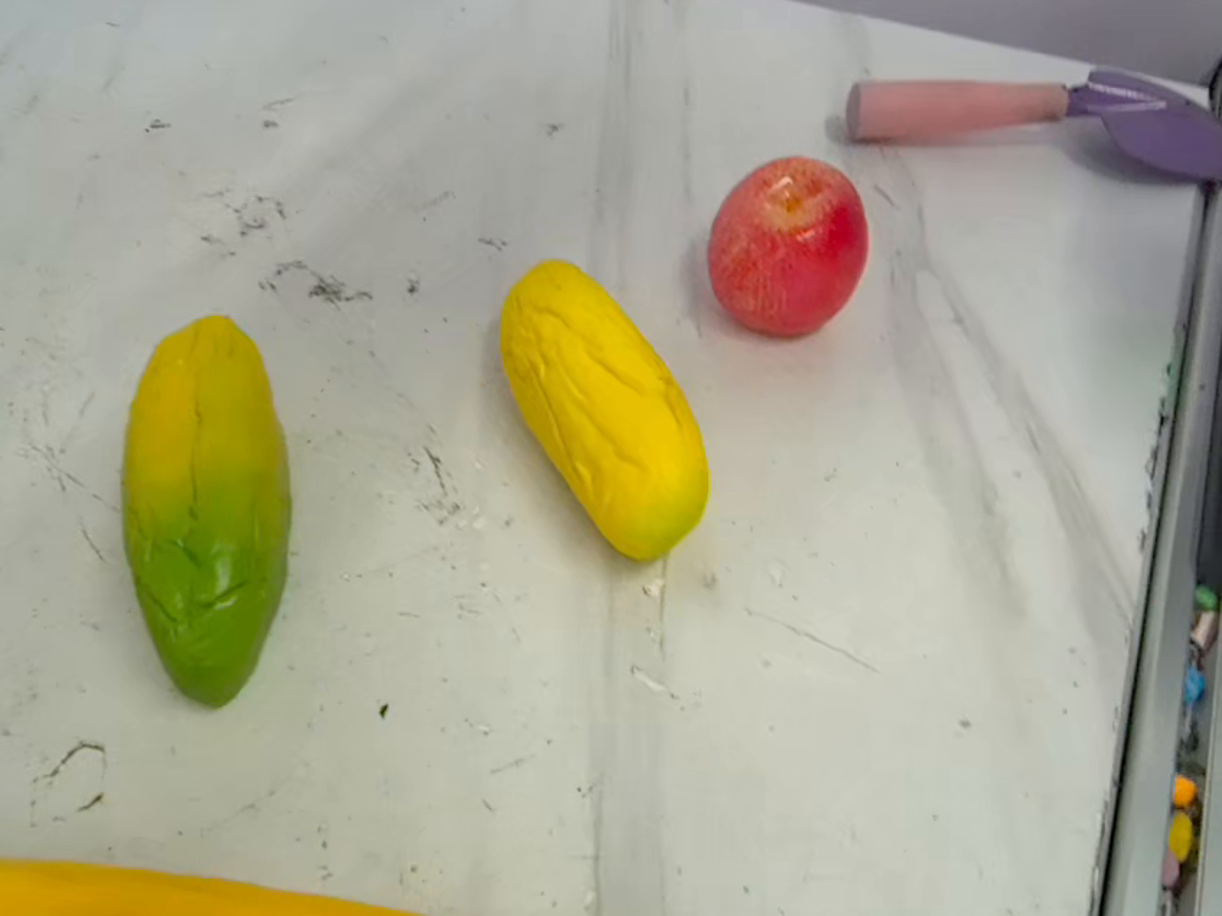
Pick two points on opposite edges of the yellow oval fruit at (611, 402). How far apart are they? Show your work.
Actual size ≈ 4.7 cm
Endpoints: (544, 448), (666, 366)
Apparent size = √((666 - 544)² + (448 - 366)²) = 147 px
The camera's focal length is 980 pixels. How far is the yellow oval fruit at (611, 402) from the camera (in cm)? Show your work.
Distance = focal length · actual size / apparent size = 980 · 4.7 / 147 = 31.3 cm
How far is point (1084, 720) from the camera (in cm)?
28.8
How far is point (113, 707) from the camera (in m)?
0.290
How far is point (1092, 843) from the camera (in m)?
0.265
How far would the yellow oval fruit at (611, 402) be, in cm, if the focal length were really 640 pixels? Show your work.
Distance = focal length · actual size / apparent size = 640 · 4.7 / 147 = 20.5 cm
